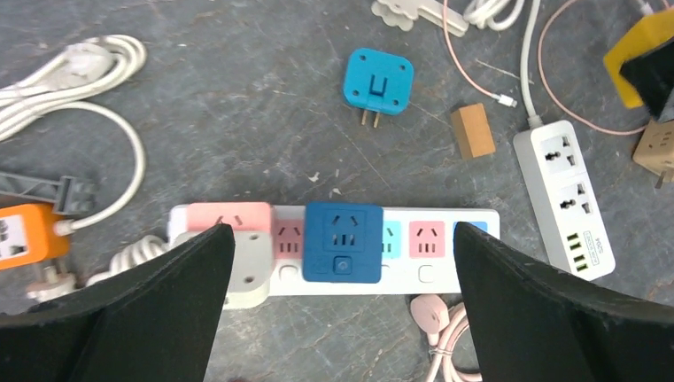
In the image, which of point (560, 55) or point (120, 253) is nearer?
point (120, 253)

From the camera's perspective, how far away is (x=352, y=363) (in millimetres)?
371

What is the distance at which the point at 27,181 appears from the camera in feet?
1.102

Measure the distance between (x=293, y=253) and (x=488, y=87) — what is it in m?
0.263

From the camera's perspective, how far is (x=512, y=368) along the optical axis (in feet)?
0.319

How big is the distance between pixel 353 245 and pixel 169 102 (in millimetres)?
225

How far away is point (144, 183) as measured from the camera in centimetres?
35.8

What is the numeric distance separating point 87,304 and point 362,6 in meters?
0.381

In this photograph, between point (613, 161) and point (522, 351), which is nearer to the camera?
point (522, 351)

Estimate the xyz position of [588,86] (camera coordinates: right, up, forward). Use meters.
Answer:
(0.276, 0.115, 0.408)

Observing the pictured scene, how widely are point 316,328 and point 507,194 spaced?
236 mm

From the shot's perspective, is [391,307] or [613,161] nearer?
[391,307]

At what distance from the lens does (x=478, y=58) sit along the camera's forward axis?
0.396 m

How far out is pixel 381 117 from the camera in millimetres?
383

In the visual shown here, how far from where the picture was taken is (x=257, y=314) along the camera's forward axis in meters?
0.364

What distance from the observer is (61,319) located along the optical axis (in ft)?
0.208

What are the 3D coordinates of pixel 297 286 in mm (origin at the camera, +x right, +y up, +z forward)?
(-35, -84, 339)

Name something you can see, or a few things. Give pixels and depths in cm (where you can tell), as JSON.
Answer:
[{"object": "white strip", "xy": [563, 197], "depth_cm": 36.6}, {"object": "pink adapter", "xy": [231, 217]}, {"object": "blue cube plug", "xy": [344, 259], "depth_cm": 28.2}, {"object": "pastel power strip", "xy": [399, 279], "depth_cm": 34.8}]
